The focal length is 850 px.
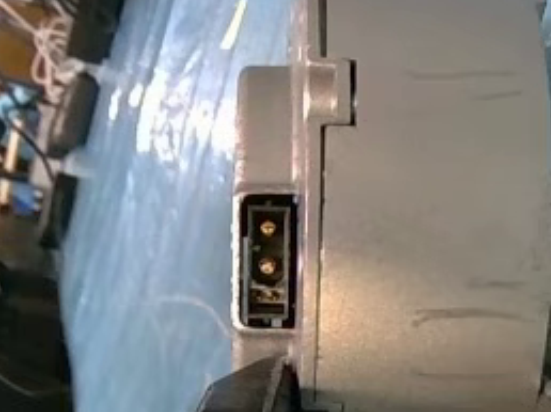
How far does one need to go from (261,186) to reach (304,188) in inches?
0.40

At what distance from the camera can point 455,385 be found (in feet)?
0.272

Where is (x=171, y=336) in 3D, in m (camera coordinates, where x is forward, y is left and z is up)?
(0.357, 0.044, -0.056)

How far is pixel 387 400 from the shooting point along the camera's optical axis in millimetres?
84

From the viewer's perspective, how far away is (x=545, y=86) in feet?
0.295

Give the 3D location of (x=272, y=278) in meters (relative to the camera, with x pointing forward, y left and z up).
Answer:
(0.096, 0.000, -0.008)

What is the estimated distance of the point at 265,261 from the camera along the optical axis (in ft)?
0.317

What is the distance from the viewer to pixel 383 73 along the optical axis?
9.1 cm

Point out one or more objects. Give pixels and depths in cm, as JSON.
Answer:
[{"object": "closed motor housing", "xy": [413, 242], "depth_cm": 8.3}]

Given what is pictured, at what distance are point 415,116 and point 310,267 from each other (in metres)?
0.019

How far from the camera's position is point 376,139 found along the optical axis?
0.286 ft

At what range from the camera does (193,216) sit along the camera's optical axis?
364 mm

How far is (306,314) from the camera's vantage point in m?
0.084
